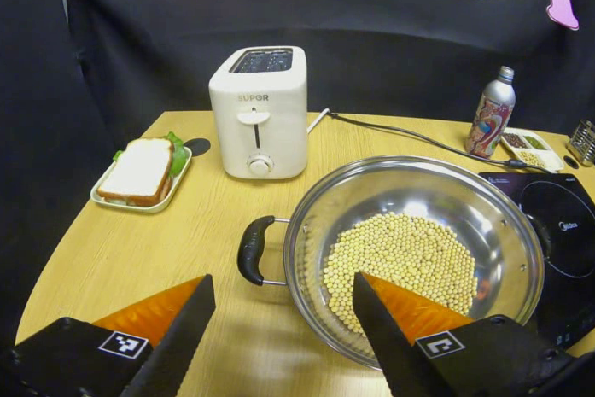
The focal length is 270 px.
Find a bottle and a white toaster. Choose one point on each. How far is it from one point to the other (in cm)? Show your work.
Bottle: at (498, 96), depth ≈ 33.4 cm
White toaster: at (259, 81), depth ≈ 30.4 cm
Offset in the image plane ≈ 37.2 cm
Depth offset = 33.4 - 30.4 = 3.0 cm
Distance = sqrt(offset in the image plane^2 + depth offset^2) = sqrt(37.2^2 + 3.0^2) = 37.3 cm
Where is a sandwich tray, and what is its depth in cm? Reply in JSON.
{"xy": [100, 201], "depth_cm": 31.4}
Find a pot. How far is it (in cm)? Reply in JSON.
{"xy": [388, 183], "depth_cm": 31.0}
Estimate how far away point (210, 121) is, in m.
0.510
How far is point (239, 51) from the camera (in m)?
0.438
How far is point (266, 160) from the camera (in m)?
0.346
